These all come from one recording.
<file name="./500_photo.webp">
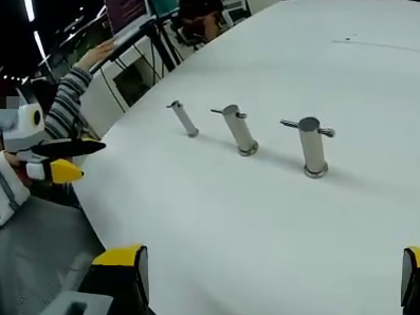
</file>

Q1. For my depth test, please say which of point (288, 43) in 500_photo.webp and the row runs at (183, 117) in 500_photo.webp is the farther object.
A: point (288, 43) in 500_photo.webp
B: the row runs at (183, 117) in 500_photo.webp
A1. A

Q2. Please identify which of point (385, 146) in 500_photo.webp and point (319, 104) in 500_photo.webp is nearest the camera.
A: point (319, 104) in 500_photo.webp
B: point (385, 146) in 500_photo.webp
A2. B

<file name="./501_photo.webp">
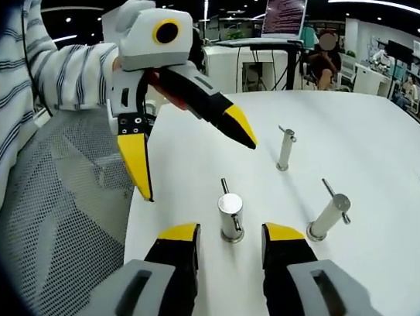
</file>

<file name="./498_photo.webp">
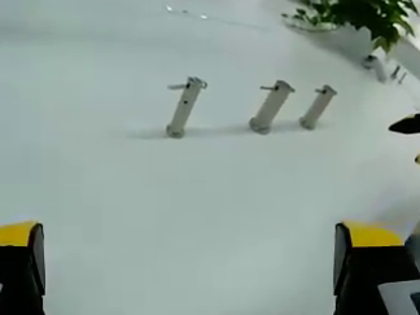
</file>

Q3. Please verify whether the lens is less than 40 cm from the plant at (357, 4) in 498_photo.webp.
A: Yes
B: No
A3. B

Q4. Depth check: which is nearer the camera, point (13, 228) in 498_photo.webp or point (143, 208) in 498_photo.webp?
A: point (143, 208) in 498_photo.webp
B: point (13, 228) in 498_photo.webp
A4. B

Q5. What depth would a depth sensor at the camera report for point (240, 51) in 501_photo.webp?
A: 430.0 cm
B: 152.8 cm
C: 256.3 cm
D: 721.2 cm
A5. B

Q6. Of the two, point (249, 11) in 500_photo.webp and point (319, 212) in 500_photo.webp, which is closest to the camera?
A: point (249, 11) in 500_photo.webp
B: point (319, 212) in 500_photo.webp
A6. B

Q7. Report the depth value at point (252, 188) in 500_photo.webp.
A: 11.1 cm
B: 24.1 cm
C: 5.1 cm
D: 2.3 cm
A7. B

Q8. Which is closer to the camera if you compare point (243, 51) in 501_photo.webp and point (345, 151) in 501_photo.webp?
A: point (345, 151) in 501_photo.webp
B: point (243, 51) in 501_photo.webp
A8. A

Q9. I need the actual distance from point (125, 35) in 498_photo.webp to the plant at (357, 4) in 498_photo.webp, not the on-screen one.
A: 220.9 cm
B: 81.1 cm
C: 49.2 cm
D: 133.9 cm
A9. B

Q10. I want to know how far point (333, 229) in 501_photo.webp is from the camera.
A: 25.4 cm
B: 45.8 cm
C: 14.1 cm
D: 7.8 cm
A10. C

